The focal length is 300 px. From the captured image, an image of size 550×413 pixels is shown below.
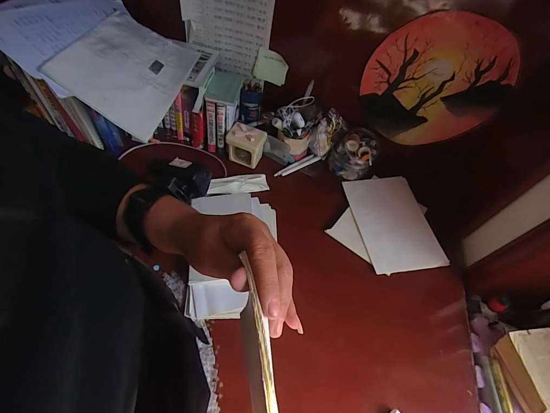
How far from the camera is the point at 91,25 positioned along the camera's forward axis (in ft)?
2.071

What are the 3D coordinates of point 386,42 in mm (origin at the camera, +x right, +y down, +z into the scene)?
(248, -365, 679)

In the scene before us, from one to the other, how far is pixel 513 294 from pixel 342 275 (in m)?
0.390

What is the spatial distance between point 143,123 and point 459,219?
0.765 meters

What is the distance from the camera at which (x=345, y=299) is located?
2.152ft

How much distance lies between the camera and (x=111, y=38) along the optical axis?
2.126 feet

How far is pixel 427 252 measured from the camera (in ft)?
2.414

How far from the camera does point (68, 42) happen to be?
58.2 cm

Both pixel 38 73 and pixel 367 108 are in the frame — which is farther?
pixel 367 108

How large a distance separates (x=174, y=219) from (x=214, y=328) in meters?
0.383

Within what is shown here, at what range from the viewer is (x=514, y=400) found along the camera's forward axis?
0.582 m

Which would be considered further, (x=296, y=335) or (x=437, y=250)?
(x=437, y=250)

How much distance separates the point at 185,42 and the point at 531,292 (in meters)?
0.991

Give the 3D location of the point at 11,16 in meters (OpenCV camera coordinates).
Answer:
(-0.487, -0.350, 0.553)

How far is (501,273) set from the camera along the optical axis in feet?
2.092

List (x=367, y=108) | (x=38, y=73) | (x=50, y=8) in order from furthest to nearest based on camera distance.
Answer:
(x=367, y=108), (x=50, y=8), (x=38, y=73)

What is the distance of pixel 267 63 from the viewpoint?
30.53 inches

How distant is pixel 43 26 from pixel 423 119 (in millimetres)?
871

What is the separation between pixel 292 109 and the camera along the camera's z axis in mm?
785

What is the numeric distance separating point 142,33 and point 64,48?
19.9cm

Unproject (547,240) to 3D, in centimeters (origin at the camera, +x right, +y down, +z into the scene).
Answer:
(49.3, 6.2, 55.7)

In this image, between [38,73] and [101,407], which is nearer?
[101,407]

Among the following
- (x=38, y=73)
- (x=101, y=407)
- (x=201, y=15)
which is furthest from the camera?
(x=201, y=15)
